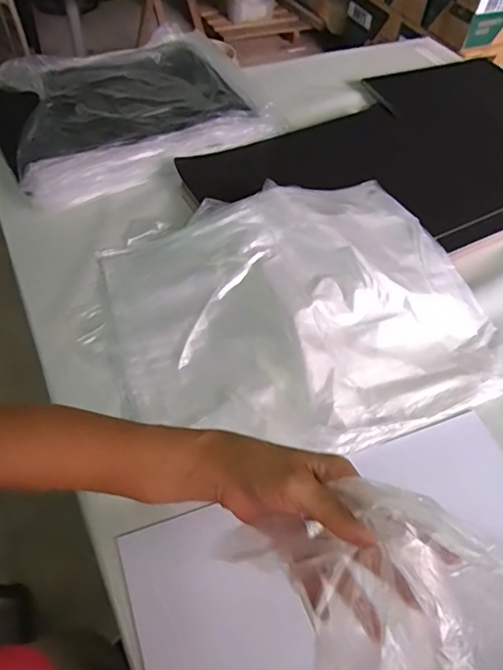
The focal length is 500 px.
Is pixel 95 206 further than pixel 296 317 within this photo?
Yes

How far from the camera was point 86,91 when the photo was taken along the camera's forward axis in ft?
3.500

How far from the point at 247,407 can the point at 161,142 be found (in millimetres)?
597

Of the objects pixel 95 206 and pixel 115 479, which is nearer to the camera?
pixel 115 479

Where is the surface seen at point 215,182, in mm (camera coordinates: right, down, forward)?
(-73, -308, 1001)

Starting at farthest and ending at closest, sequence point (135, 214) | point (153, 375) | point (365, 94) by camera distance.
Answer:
point (365, 94), point (135, 214), point (153, 375)

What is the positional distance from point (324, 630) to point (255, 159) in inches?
35.84

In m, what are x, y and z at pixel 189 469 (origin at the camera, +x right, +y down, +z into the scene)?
(-0.044, 0.094, 0.353)

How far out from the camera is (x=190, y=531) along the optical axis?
59.7 cm

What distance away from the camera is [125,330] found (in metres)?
0.751

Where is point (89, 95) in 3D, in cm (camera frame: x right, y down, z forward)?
(-35.0, -51.7, 106.2)

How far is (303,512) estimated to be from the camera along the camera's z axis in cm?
32.1

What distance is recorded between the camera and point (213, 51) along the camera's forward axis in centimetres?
123.2

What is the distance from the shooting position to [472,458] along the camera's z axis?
67.6cm

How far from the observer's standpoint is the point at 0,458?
349 mm

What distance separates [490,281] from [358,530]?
0.706 meters

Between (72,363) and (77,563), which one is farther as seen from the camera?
(77,563)

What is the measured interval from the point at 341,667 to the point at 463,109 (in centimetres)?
129.1

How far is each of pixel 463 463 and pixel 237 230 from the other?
1.604ft

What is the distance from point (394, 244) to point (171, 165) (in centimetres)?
46.2

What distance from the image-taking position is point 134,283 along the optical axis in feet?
2.651

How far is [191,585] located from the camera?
588 millimetres

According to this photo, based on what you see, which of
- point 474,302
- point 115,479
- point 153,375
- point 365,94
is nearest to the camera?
point 115,479
